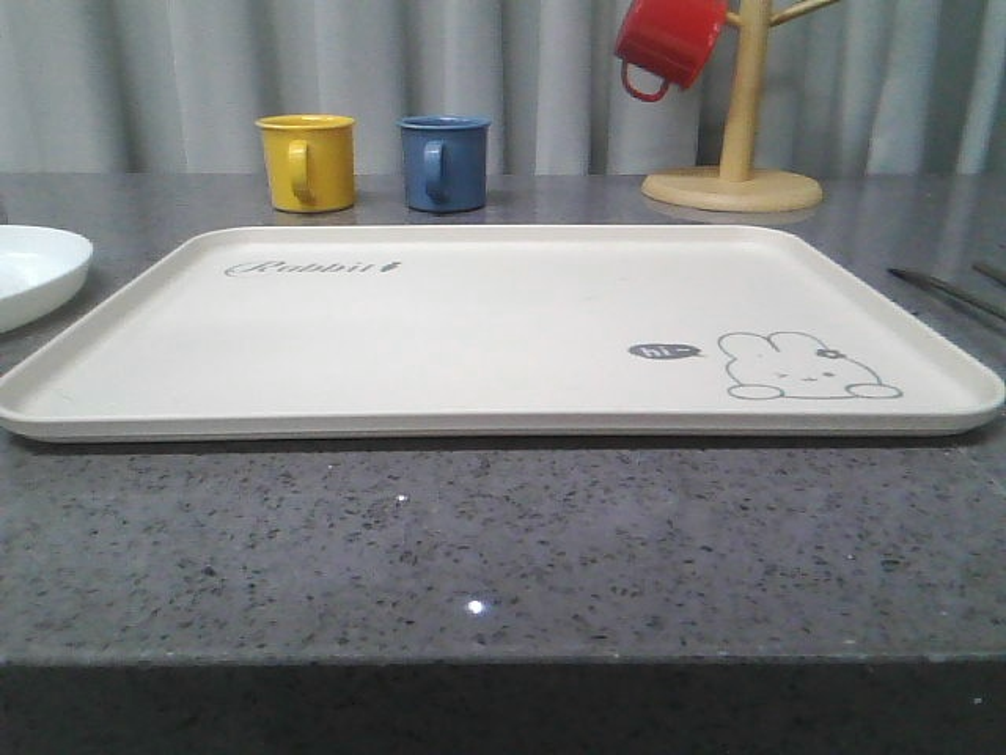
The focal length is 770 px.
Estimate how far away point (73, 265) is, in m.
0.462
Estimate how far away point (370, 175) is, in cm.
77.5
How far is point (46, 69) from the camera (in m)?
0.735
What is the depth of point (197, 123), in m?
0.758
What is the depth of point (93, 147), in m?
0.765
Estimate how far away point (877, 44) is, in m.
0.783
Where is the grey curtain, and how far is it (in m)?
(857, 87), 0.811 m
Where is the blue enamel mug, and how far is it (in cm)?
(445, 156), 59.3 cm
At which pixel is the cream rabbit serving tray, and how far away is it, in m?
(857, 354), 0.347 m
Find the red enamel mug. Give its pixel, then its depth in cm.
(678, 41), 60.9 cm
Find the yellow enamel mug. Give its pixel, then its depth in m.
(312, 158), 0.590 m
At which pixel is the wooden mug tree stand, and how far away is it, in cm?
(736, 184), 66.7 cm
